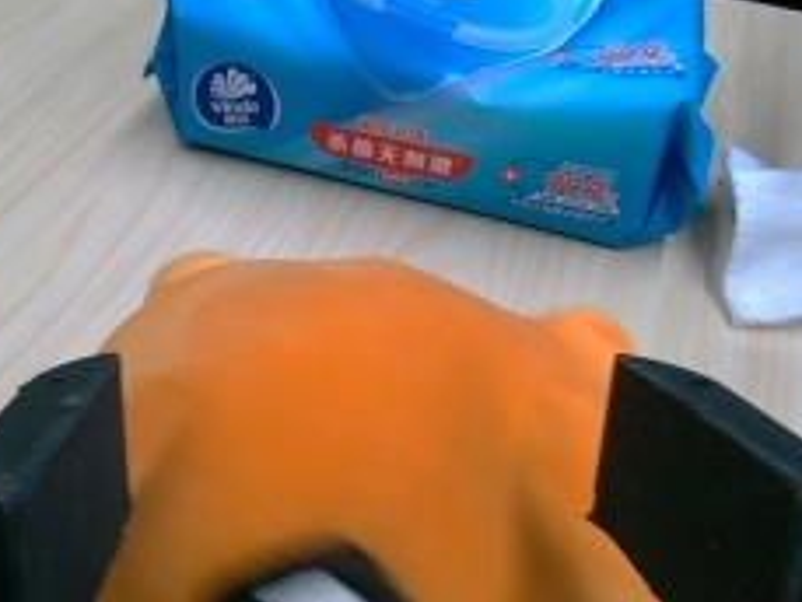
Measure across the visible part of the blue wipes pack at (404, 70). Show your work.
Physical span ≈ 19.0 cm
Edges: (159, 38), (698, 109)
Span in the image = sqrt((698 - 159)^2 + (109 - 38)^2) = 544 px
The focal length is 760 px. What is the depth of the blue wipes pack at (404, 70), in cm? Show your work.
Distance = focal length * physical span / span in the image = 760 * 19.0 / 544 = 26.5 cm
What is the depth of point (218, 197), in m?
0.300
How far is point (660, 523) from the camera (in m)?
0.090
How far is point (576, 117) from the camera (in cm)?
24.7
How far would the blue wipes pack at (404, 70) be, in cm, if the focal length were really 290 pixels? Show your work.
Distance = focal length * physical span / span in the image = 290 * 19.0 / 544 = 10.1 cm
